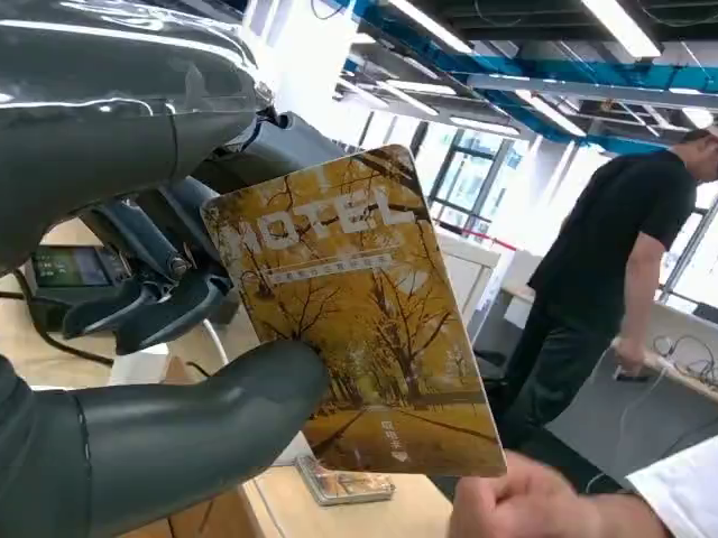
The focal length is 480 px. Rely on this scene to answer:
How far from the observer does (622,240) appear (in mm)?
1691

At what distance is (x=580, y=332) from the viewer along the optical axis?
1.770m

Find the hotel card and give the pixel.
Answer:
[362, 314]

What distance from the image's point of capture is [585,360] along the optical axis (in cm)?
178.3

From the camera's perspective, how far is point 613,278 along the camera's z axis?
1710 mm

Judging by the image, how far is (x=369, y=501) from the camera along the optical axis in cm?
43.5

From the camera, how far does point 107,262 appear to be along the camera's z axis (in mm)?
577
